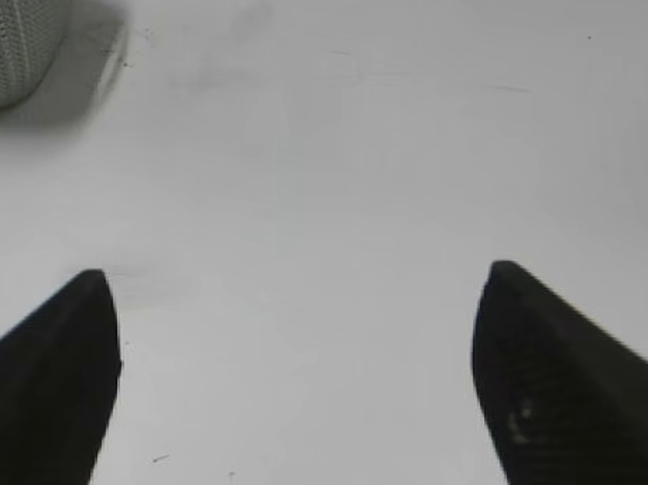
Prompt: does point column 136, row 482 sit closer to the lens than point column 75, row 182 does
(yes/no)
Response: yes

Prompt: Would point column 229, row 55 be farther from the viewpoint than point column 340, row 395? (yes/no)
Response: yes

Prompt: Depth estimate for point column 198, row 301, please. Reply in plain English.
Response: That's 36.0 cm.

Prompt: Please estimate how far point column 136, row 482 lies from point column 340, row 395. Reply in plain English.
Response: 9.8 cm

Prompt: How much is the distance from point column 202, row 83 to point column 372, row 413? Reply in plain English.
Response: Straight line: 24.4 cm.

Prompt: Not the pixel distance, the real one: how far is point column 229, row 55 from point column 75, row 182? Reply in plain English.
Response: That's roughly 14.5 cm.

Prompt: Which of point column 372, row 413 and point column 202, row 83 is at the greater distance from the camera? Reply in plain English.
Response: Point column 202, row 83, I'd say.

